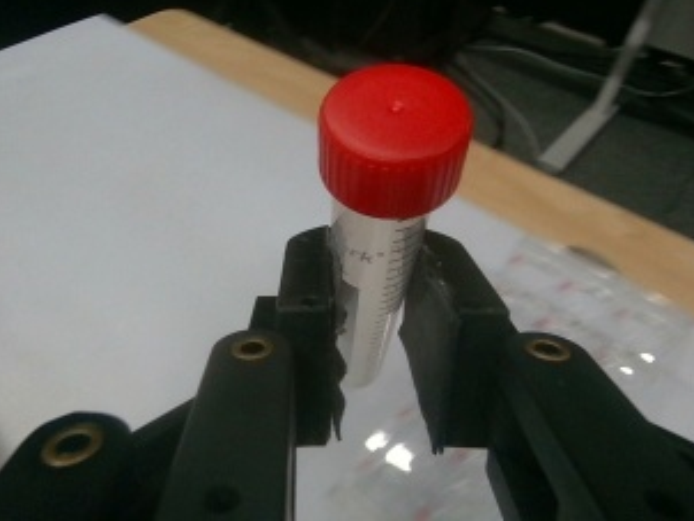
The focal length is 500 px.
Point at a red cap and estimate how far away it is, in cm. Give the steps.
Position in the image: (394, 115)
Opposite edges: (395, 65), (395, 216)
Size in the image = 216 − 65 = 151 px
Actual size ≈ 1.9 cm
Distance = focal length × actual size / size in the image = 500 × 1.9 / 151 = 6.3 cm
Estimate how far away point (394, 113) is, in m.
0.058
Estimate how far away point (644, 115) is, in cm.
156.7
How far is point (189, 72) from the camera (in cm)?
47.9
